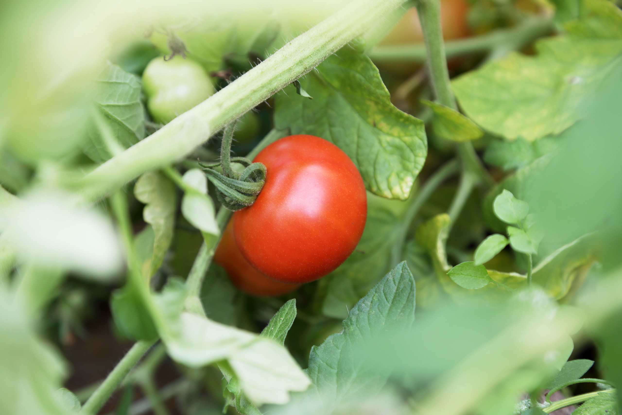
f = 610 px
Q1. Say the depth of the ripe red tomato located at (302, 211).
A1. 25 centimeters

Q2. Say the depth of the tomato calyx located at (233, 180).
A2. 25 centimeters

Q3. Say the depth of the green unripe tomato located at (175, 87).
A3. 29 centimeters

